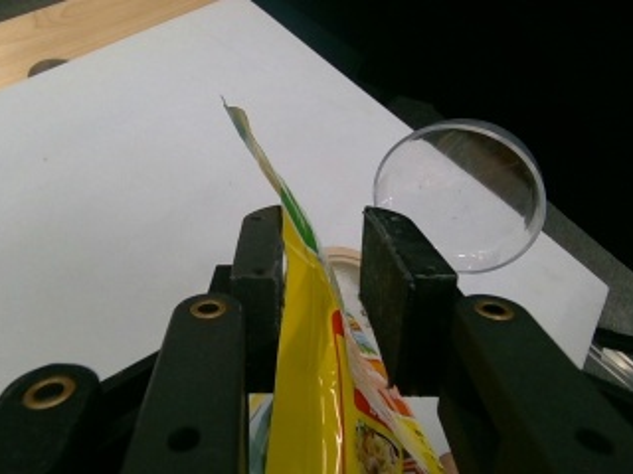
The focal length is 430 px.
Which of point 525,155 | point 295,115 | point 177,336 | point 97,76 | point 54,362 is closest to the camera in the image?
point 177,336

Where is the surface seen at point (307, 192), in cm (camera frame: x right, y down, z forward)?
(-0.8, -3.9, 37.6)

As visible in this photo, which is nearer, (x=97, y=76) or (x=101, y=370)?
(x=101, y=370)

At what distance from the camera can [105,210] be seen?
30.3 centimetres

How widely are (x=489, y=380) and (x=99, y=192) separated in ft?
1.024

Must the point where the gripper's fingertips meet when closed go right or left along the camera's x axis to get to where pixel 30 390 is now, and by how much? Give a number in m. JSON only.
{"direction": "left", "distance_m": 0.039}

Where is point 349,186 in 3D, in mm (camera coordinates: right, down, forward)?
(29, -46, 396)

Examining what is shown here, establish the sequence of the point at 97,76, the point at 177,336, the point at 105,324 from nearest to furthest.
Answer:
1. the point at 177,336
2. the point at 105,324
3. the point at 97,76

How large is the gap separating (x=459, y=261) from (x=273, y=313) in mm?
172

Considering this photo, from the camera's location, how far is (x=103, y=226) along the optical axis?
297 mm

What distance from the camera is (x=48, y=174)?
0.985 feet

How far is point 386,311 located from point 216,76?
378 millimetres

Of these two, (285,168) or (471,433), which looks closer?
(471,433)

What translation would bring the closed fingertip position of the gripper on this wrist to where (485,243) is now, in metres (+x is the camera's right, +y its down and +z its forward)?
(0.084, -0.004, 0.107)

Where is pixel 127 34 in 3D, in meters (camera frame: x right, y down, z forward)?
(-0.192, -0.207, 0.421)

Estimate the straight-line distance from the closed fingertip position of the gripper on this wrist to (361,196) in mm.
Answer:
288

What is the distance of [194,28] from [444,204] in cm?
34.2

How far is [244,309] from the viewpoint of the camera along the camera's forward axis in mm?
77

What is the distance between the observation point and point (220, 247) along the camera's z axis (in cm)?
32.1

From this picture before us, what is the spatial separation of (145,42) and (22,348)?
0.977 feet

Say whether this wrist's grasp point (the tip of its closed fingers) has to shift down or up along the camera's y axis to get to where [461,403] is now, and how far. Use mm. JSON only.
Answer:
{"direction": "down", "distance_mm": 21}

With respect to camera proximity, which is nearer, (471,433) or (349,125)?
(471,433)

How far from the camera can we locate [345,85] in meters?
0.464

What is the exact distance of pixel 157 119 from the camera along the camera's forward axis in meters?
0.358

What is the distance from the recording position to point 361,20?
2.574 feet

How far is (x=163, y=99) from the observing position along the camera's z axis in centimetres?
37.1

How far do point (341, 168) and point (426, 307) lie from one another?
0.333 m
